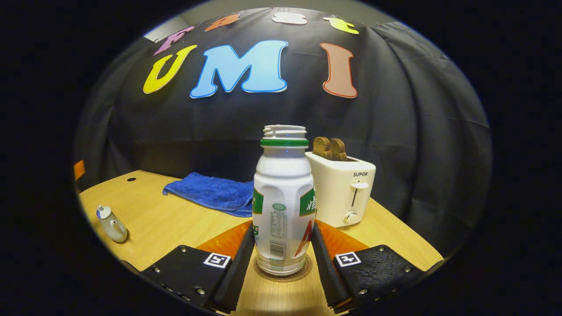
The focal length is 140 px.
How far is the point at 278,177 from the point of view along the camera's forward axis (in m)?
0.09

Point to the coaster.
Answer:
[283,274]

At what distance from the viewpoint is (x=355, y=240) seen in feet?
0.27

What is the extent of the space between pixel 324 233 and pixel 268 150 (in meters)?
0.09

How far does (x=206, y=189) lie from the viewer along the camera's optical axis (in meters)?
0.37

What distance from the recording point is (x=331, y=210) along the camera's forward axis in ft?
0.78

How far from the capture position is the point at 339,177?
0.22 metres

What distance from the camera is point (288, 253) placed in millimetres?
100

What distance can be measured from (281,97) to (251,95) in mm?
94

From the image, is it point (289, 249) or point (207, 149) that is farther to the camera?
point (207, 149)

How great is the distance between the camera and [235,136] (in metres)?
0.43

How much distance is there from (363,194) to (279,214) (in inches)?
8.22

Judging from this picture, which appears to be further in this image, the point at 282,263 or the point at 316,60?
the point at 316,60

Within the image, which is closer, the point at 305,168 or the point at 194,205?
the point at 305,168

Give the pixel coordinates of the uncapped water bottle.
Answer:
(283, 206)

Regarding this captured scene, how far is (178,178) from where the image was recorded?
1.572 ft

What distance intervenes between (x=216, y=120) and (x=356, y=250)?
486 millimetres

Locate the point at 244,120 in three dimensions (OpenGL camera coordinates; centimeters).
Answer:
(-11.6, 14.8, -41.1)

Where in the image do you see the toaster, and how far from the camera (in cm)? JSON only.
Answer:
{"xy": [344, 193], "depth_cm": 22.4}

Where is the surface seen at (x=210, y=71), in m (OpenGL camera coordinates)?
(-0.257, 0.372, -0.358)
